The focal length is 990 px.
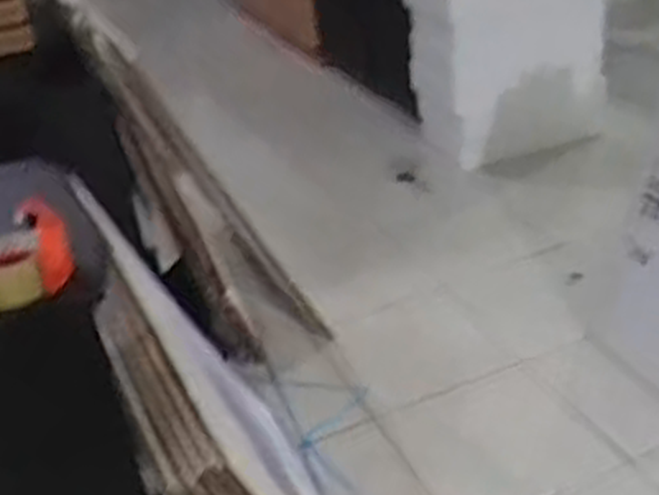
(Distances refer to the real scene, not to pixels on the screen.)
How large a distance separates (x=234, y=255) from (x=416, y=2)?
1062 mm

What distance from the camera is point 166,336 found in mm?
1297

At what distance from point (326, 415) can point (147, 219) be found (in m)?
0.56

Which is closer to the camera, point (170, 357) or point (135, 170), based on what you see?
point (170, 357)

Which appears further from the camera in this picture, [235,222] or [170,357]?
[235,222]

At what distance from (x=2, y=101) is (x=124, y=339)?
100.3 cm

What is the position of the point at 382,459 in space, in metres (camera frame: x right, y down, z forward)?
(0.102, 0.409, 1.928)

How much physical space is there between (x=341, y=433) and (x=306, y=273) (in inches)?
36.62

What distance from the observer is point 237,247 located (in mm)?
2199

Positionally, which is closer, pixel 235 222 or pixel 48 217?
pixel 48 217

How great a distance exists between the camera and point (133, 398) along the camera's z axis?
1195 mm

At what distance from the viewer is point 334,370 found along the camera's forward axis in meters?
2.33

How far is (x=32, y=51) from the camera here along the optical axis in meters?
2.04

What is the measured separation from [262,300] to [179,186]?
37.0cm

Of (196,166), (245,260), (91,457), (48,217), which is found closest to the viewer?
(48,217)

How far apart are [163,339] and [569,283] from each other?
1.34m

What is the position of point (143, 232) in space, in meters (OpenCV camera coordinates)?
(-0.401, -0.032, 2.152)

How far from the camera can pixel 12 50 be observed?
201.8 centimetres

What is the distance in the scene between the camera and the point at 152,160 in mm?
2012

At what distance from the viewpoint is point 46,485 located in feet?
4.39

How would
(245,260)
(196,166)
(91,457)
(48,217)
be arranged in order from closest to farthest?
(48,217), (91,457), (196,166), (245,260)

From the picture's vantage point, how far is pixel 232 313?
2.25 metres

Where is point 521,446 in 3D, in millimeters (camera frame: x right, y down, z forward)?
(376, 389, 1947)
